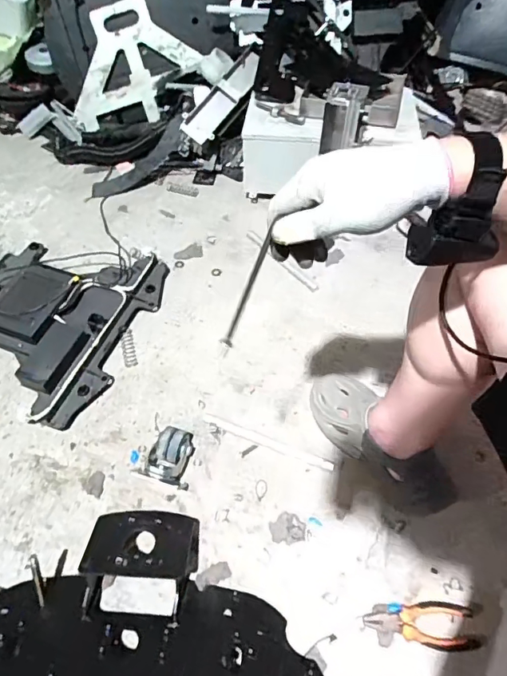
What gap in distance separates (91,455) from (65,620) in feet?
0.858

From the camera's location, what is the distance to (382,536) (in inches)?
32.01

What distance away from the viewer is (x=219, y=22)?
122.1 centimetres

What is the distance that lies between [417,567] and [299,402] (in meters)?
0.328

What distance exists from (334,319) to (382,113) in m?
0.522

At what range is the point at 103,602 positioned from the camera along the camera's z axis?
757 mm

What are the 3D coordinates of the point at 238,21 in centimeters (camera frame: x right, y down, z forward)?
(-4.2, -88.2, 122.0)

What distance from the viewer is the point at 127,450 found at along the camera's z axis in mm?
889

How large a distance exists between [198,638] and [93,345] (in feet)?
1.838

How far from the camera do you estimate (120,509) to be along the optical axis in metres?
0.845

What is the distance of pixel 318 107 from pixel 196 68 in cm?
41.4

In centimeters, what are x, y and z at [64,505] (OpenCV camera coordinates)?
(-33.9, 29.5, 84.3)

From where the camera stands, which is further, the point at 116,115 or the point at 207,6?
the point at 116,115

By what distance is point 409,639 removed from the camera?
727 mm

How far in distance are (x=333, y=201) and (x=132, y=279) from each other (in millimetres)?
788

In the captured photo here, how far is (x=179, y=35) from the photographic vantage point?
1240 millimetres

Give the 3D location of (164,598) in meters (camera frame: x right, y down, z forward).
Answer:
(-0.142, 0.402, 0.762)

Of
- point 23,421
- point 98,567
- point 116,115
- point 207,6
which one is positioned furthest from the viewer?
point 116,115

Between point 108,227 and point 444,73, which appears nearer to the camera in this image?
point 108,227

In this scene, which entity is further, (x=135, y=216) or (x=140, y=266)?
(x=135, y=216)

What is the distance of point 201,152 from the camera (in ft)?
4.110

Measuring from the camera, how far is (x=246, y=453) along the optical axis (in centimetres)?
88.8

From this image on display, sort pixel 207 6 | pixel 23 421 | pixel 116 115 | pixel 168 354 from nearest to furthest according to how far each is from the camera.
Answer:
1. pixel 23 421
2. pixel 168 354
3. pixel 207 6
4. pixel 116 115
